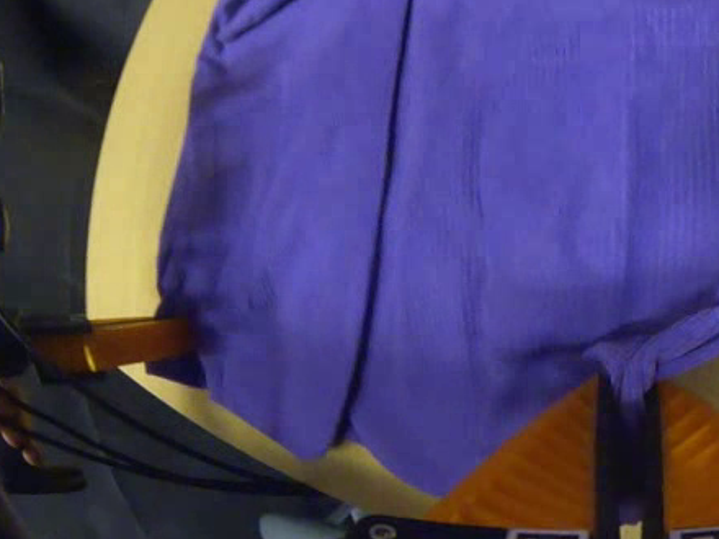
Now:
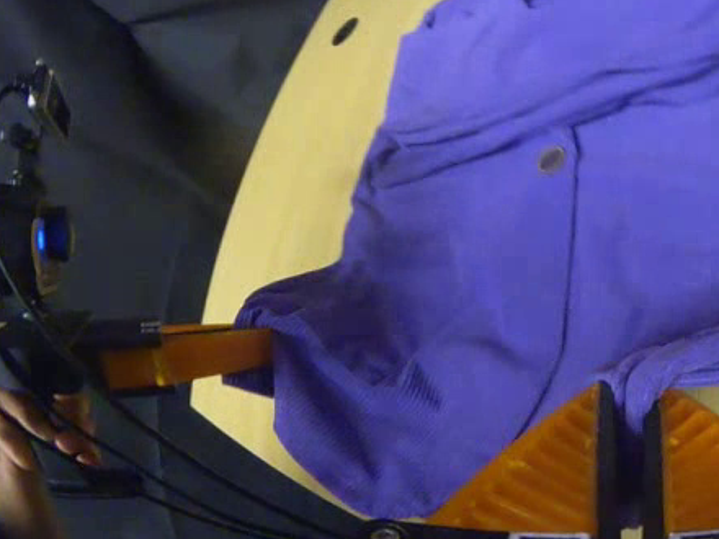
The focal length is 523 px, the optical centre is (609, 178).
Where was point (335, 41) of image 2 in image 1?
out of view
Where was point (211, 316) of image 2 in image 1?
[96, 237]
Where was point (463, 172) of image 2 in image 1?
[301, 0]
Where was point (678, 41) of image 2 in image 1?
out of view
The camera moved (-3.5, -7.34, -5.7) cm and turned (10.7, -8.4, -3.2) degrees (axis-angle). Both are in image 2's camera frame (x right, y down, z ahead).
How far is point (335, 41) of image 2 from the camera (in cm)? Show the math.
In image 1: out of view, so can't triangulate
Estimated depth ~ 65.8 cm
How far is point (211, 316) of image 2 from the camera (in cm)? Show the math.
In image 1: (96, 237)
Lens distortion: too large to triangulate
Estimated depth ~ 48.7 cm
